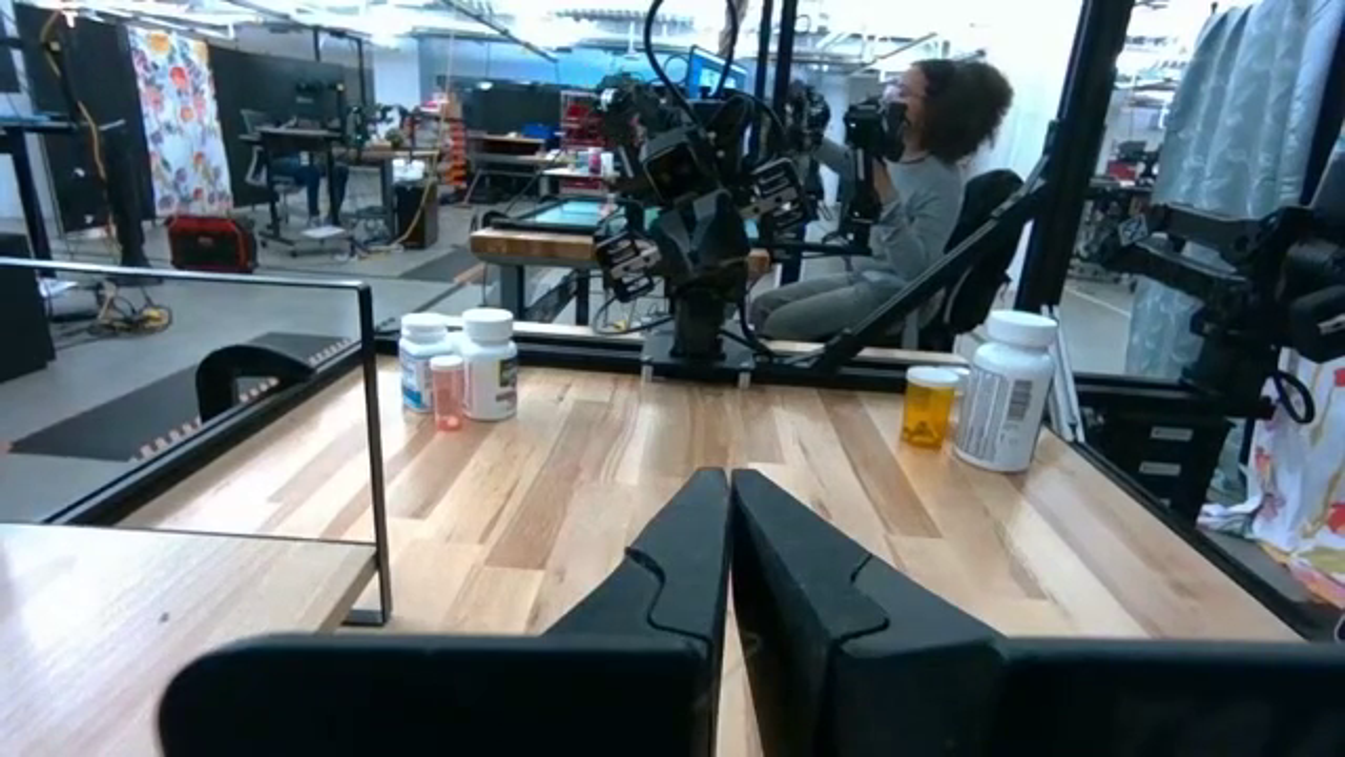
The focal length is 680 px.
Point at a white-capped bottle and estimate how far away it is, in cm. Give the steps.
Pixel: (1001, 411)
Edge pixels: (987, 468), (1026, 313)
Span in the image = √((1026 - 987)² + (468 - 313)²) = 160 px
Physical span ≈ 13.8 cm
Distance from the camera = focal length · physical span / span in the image = 680 · 13.8 / 160 = 58.6 cm
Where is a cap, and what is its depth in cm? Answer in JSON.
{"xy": [1016, 326], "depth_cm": 56.4}
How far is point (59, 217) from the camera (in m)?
3.299
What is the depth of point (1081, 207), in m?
0.695
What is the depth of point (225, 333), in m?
3.259
